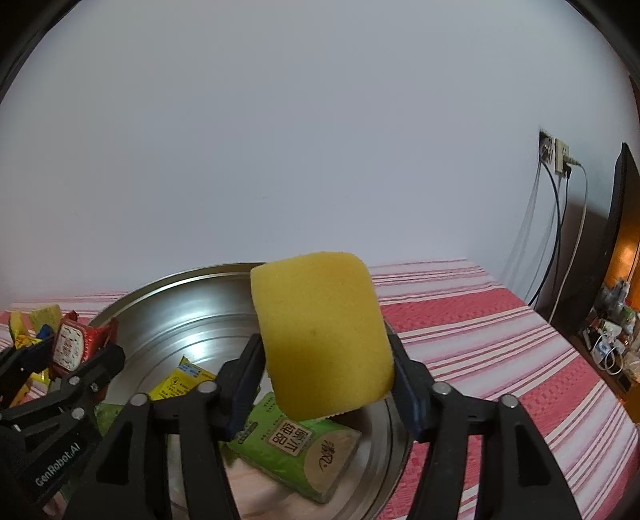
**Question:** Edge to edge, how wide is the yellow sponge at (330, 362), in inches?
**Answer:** approx. 2 inches

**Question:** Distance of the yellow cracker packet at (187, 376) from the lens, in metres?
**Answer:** approx. 0.16 metres

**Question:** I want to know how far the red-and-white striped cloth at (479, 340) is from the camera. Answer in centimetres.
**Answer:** approx. 23 centimetres

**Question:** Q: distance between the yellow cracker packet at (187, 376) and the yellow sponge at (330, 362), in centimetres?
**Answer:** approx. 14 centimetres

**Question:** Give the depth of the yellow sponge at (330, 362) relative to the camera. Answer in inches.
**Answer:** approx. 4 inches

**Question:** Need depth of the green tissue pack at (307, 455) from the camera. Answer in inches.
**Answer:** approx. 4 inches

